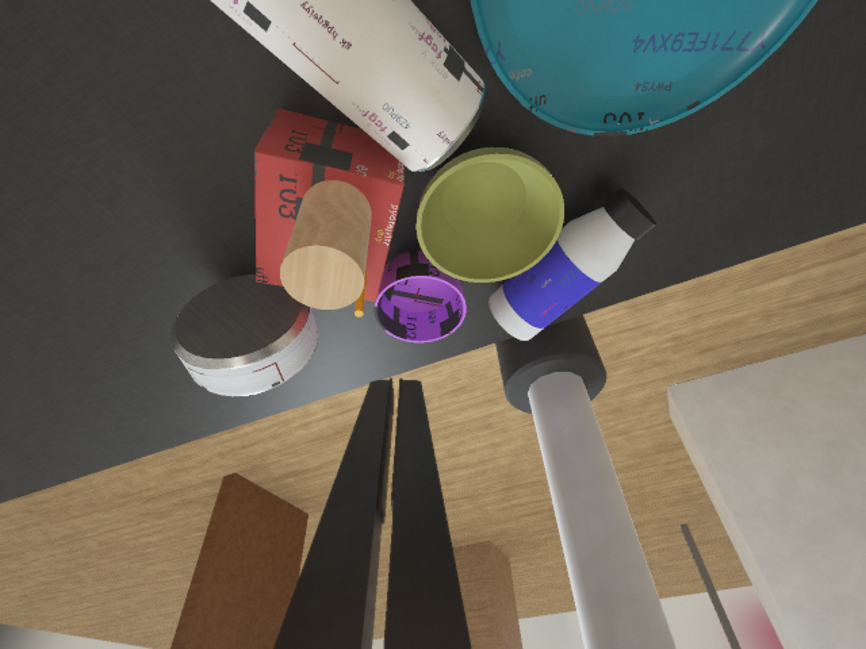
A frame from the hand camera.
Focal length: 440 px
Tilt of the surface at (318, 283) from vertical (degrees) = 90
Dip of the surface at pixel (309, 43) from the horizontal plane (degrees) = 15
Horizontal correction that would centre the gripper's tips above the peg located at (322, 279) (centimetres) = 4
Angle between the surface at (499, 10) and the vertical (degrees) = 68
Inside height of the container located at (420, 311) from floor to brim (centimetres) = 3
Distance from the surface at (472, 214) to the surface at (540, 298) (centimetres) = 7
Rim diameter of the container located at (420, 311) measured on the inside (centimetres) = 6
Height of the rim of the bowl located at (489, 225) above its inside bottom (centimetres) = 3
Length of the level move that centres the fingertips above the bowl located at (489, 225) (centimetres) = 6
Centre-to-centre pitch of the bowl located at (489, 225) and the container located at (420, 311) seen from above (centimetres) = 8
